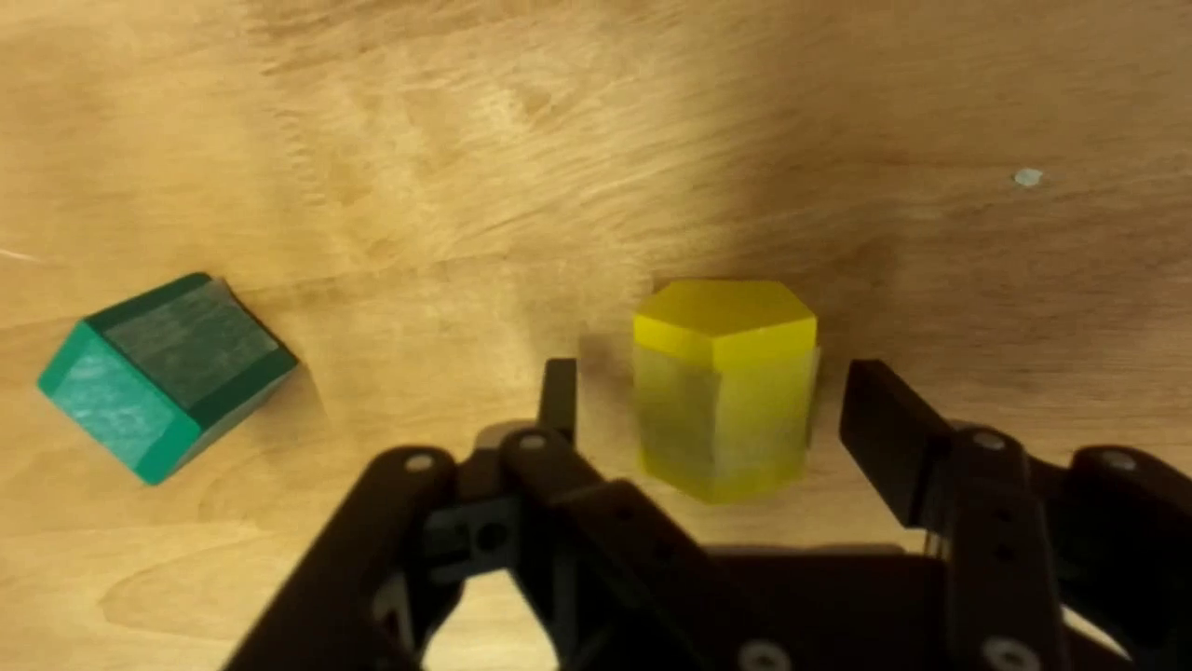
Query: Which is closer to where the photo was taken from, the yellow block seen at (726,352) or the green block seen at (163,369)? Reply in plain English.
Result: Depth-wise, of the yellow block seen at (726,352) and the green block seen at (163,369), the nearer is the yellow block.
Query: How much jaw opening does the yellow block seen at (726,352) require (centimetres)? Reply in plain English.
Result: Width-wise, the yellow block seen at (726,352) comes in at 3.8 cm.
